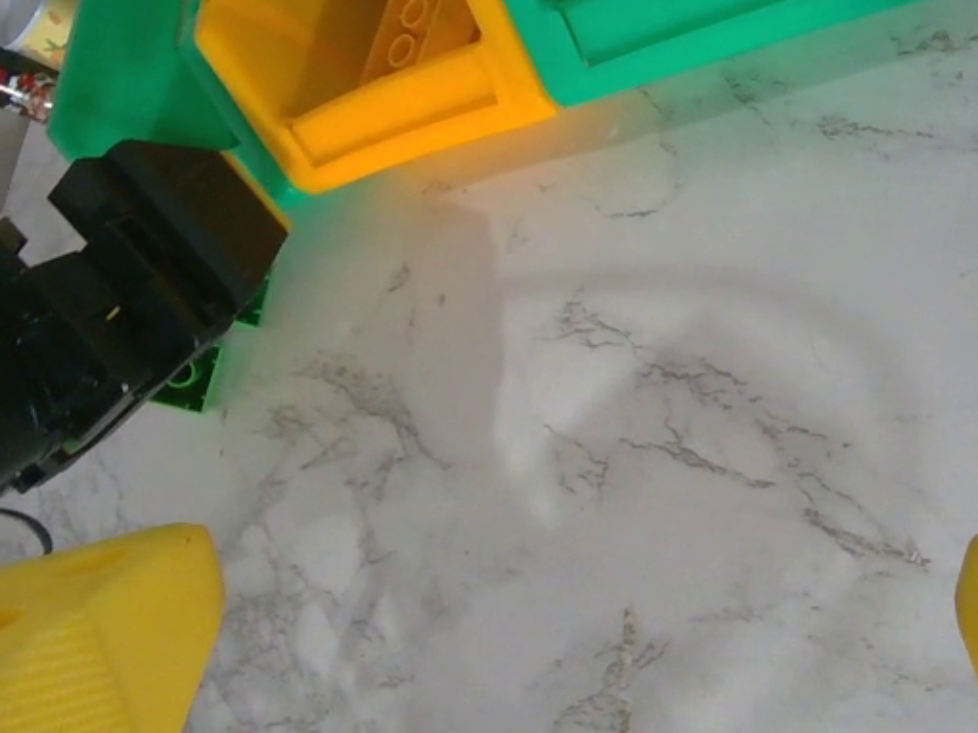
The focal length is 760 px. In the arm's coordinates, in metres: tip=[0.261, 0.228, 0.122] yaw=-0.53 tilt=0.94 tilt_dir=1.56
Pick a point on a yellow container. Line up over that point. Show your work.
Yellow container: pixel (293, 0)
Spot straight below the gripper: (850, 561)
Gap right in the picture ~ -0.169 m
Gap up in the picture ~ 0.200 m
Picture right, in the arm's axes = (cos(yaw), sin(yaw)) = (cos(-0.53), sin(-0.53)) = (0.863, -0.506)
Picture up, in the arm's axes = (-sin(yaw), cos(yaw)) = (0.506, 0.863)
Move = gap right * picture right + gap up * picture up = -0.169 * (0.863, -0.506) + 0.200 * (0.506, 0.863) = (-0.045, 0.258) m
Goal = tip + move = (0.261, 0.228) + (-0.045, 0.258) = (0.216, 0.486) m
Length of the move = sqrt((-0.045)**2 + 0.258**2) = 0.262 m
Lined up already (within 0.02 m)? 0.262 >= 0.02, so no
